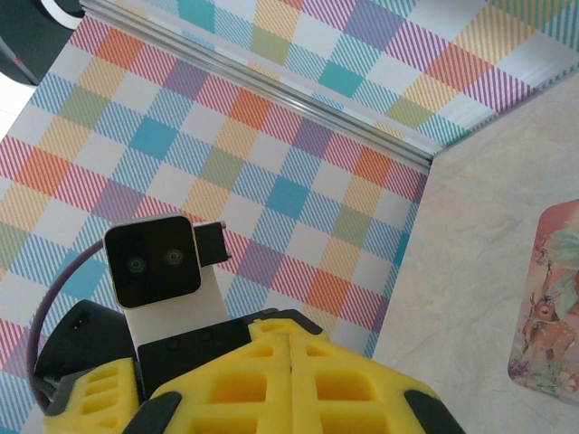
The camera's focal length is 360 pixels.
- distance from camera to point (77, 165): 79.6 centimetres
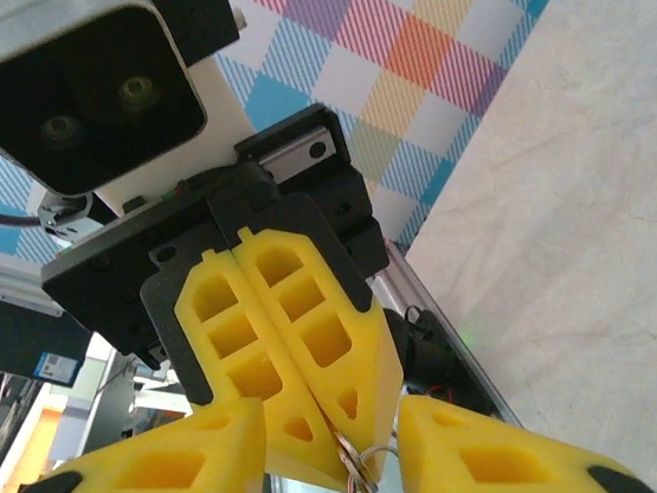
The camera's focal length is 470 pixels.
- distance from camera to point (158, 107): 10.9 centimetres
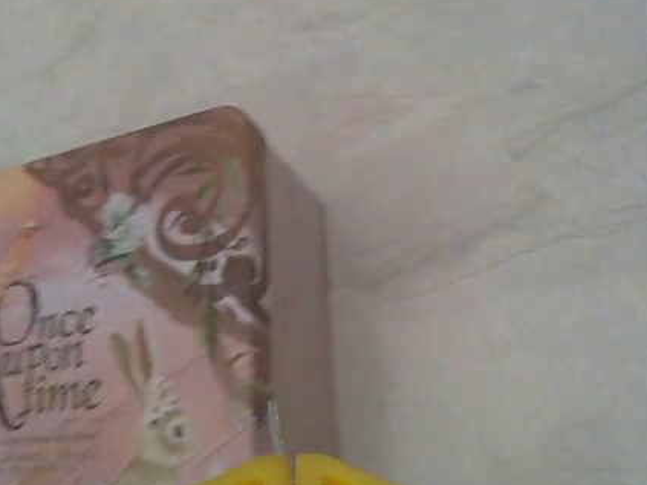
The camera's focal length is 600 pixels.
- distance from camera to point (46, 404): 21.6 centimetres
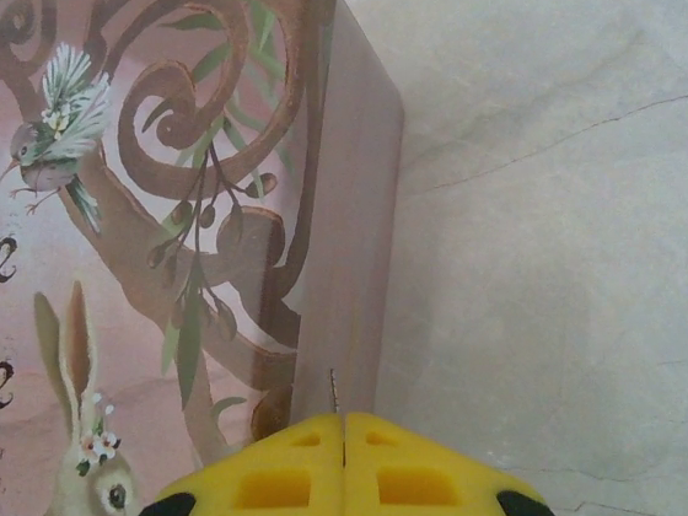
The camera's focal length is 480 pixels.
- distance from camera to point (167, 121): 9.3 centimetres
